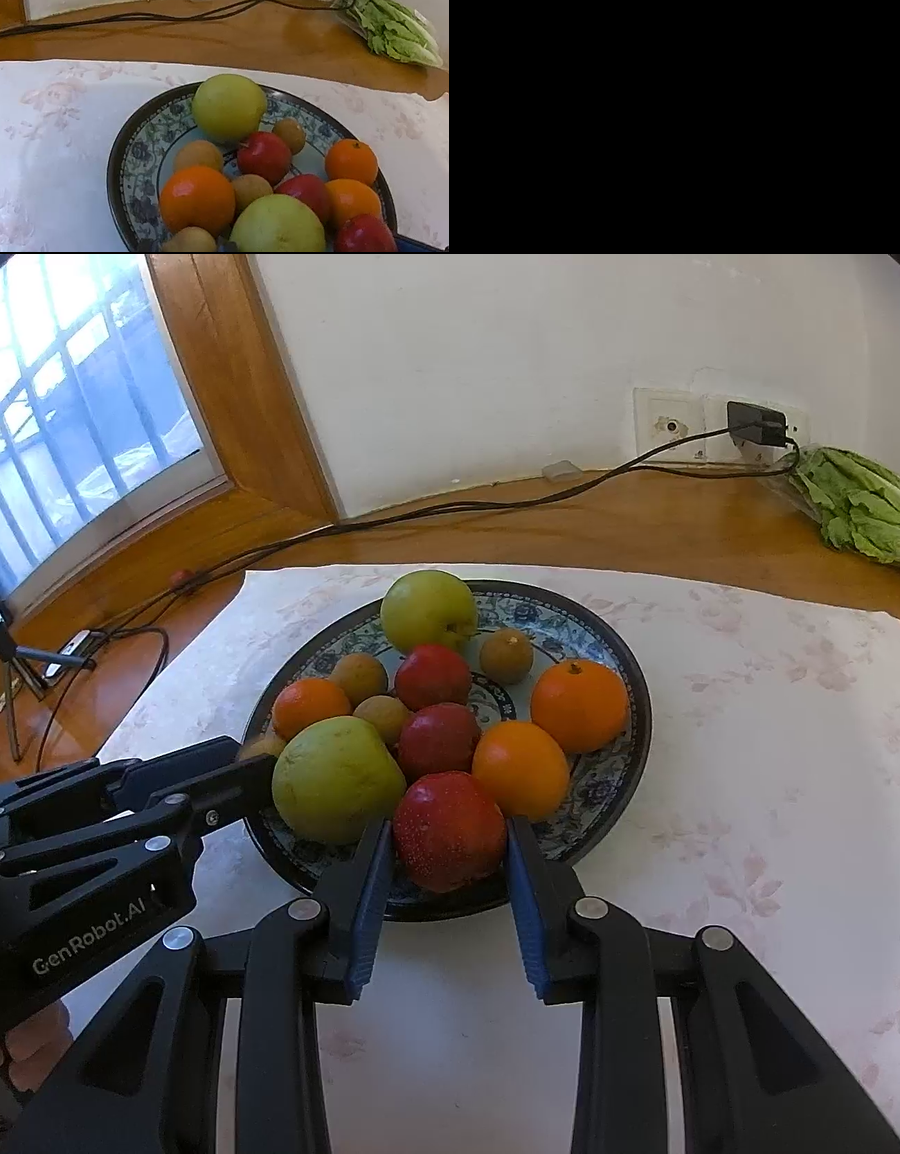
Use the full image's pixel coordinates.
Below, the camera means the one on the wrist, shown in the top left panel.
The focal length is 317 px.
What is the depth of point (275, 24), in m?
0.389
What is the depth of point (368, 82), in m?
0.329
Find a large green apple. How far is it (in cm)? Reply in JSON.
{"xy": [278, 243], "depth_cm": 11.6}
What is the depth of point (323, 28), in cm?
41.4
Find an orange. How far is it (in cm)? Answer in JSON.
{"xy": [197, 201], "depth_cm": 13.3}
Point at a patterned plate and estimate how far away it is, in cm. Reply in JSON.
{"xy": [125, 172], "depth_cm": 16.5}
